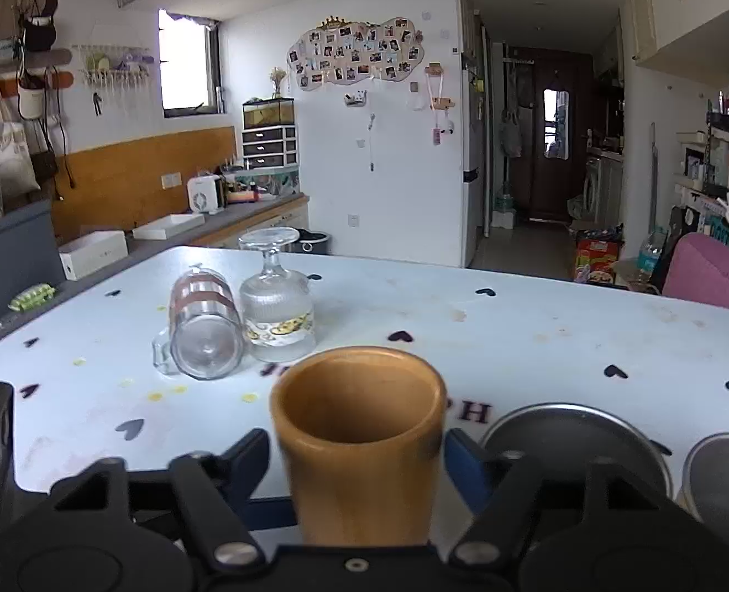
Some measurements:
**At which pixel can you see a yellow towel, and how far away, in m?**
Yellow towel not visible.

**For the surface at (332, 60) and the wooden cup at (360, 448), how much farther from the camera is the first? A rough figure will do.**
2.2 m.

